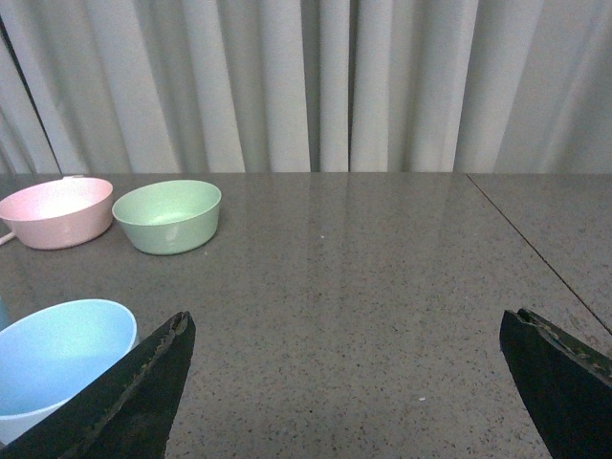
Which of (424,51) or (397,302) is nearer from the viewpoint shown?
(397,302)

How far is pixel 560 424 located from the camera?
0.264ft

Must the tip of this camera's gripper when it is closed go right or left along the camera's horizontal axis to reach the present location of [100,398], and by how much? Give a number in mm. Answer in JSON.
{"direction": "left", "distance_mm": 44}

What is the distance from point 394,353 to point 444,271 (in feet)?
0.438

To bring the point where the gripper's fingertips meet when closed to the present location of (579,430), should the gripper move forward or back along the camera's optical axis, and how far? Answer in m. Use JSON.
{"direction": "back", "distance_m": 0.024}

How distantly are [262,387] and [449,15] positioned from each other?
1.758 feet

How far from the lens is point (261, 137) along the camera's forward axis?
652mm

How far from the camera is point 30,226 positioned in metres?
0.407

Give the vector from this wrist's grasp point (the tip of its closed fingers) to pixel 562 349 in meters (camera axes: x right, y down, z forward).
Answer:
(0.046, 0.002, -0.021)

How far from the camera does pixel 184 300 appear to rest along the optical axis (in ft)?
1.171

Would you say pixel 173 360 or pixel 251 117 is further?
pixel 251 117

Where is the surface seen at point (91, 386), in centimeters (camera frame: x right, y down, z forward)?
(-4.0, 2.8, 7.0)

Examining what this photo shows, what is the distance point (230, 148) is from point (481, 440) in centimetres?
54.3

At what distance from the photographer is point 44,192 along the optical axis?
0.487 meters

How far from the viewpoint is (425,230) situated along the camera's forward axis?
46.8cm

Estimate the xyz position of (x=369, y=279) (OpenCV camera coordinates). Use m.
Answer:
(0.063, 0.046, 0.383)

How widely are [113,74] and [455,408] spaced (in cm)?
62.1

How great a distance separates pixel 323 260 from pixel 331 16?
0.355m

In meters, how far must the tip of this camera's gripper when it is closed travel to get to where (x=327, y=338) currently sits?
0.223

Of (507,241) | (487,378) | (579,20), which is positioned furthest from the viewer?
(579,20)

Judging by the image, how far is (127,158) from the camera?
66.8cm

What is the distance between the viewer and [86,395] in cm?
6.7

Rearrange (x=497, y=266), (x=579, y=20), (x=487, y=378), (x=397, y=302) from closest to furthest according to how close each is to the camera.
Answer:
1. (x=487, y=378)
2. (x=397, y=302)
3. (x=497, y=266)
4. (x=579, y=20)

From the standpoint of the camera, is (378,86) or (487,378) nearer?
(487,378)

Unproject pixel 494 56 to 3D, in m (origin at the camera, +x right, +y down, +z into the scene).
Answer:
(0.276, -0.260, 0.553)

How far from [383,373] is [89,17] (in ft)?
2.009

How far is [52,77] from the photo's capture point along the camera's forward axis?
0.586 m
